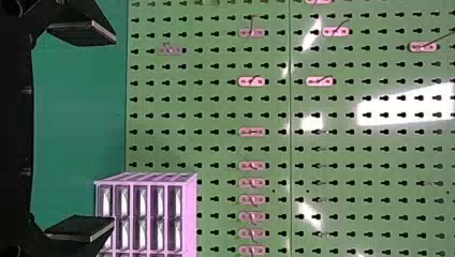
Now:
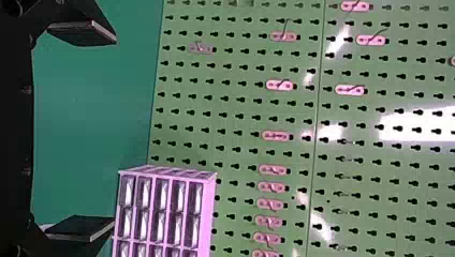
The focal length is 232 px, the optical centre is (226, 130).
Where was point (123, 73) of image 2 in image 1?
[90, 81]
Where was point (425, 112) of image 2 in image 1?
[390, 98]
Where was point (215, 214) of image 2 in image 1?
[198, 215]
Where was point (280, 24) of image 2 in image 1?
[247, 20]
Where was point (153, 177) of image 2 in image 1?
[131, 184]
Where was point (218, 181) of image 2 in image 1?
[199, 182]
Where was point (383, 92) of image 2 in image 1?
[351, 81]
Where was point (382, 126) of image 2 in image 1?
[352, 114]
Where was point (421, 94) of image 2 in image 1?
[385, 81]
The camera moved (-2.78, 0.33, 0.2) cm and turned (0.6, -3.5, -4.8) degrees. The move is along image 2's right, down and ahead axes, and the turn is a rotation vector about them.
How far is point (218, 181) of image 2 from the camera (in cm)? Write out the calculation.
Match in image 1: (199, 182)
Lens distortion: small
With the camera's turn undone = (199, 182) rotated by (-0.6, 3.5, 4.8) degrees = (209, 182)
Disparity in x = 209 - 218 = -9 px, too small to triangulate
Depth ≈ 71.6 cm
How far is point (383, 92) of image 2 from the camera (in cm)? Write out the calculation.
Match in image 1: (351, 81)
Lens distortion: small
With the camera's turn undone = (351, 81) rotated by (-0.6, 3.5, 4.8) degrees = (373, 93)
Disparity in x = 373 - 383 = -10 px
Pixels from centre = 373 - 226 = 147 px
Depth = (focal length · move right - pixels from centre · move ahead) / disparity = (232 · (-2.78) - 147 · 0.2) / (-10) = (-644.96 - 29.4) / (-10) = -674.36 / (-10) = 67.4 cm
